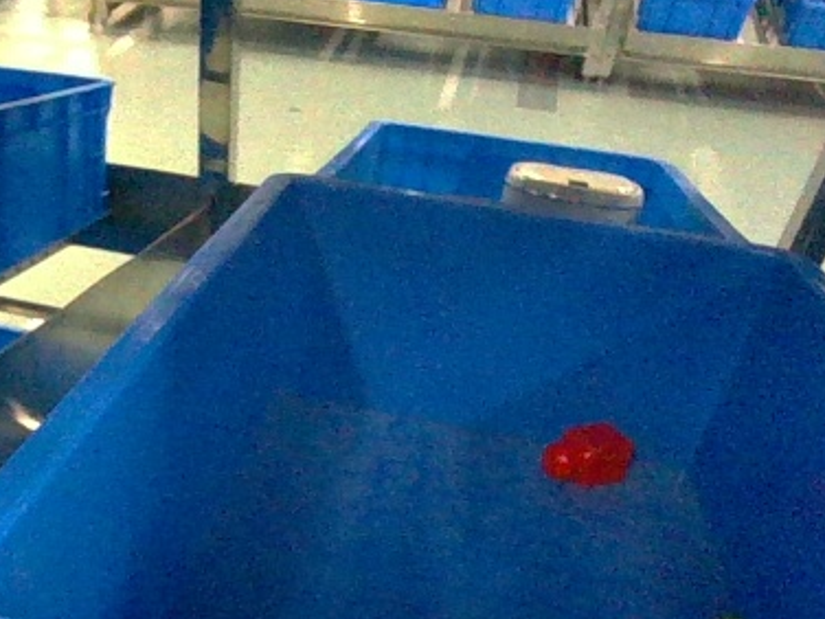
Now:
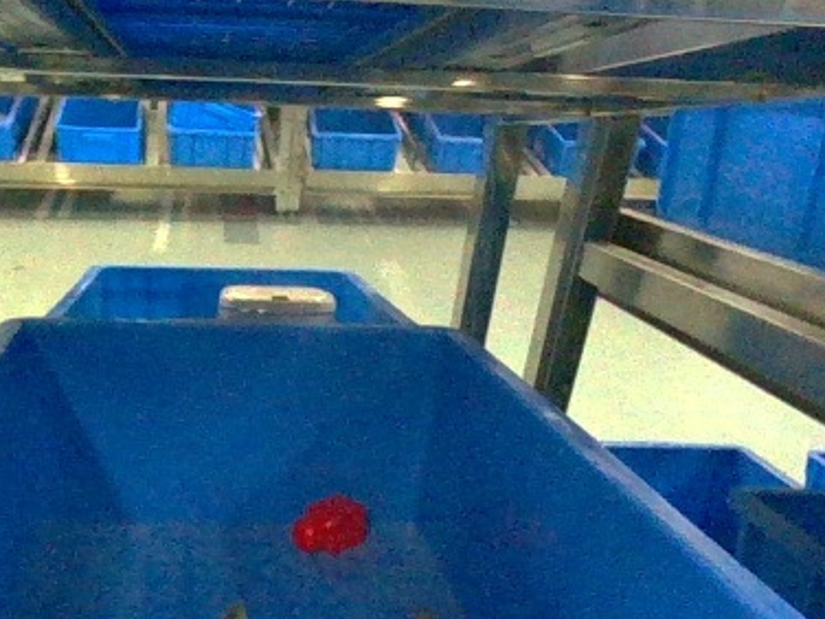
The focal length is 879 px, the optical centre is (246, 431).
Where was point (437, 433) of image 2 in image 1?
[745, 375]
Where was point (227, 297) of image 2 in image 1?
[516, 175]
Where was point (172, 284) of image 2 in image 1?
[455, 151]
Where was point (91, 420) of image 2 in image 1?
[346, 294]
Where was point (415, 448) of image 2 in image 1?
[712, 387]
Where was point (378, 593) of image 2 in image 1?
[630, 544]
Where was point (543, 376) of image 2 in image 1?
out of view
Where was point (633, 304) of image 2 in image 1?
out of view
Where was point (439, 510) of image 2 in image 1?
[726, 465]
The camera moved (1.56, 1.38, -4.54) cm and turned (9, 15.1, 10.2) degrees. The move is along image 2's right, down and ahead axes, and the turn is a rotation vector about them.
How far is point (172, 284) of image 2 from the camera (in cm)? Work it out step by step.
Match in image 1: (455, 151)
Lens distortion: small
With the camera's turn undone = (455, 151) rotated by (-9, -15.1, -10.2) degrees = (179, 291)
Shift in x = 179 - 172 = 7 px, too small to triangulate
Depth ≈ 110.5 cm
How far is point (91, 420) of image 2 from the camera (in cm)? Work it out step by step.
Match in image 1: (346, 294)
Lens distortion: small
With the camera's turn undone = (346, 294) rotated by (-9, -15.1, -10.2) degrees = (100, 438)
Shift in y = 438 - 420 = 18 px
Pixels from centre = 438 - 431 = 7 px
Depth = (focal length * move down - pixels from centre * move ahead) / shift = (879 * 1.38 - 7 * (-4.54)) / 18 = (1213.02 - (-31.78)) / 18 = 1244.8 / 18 = 69.2 cm
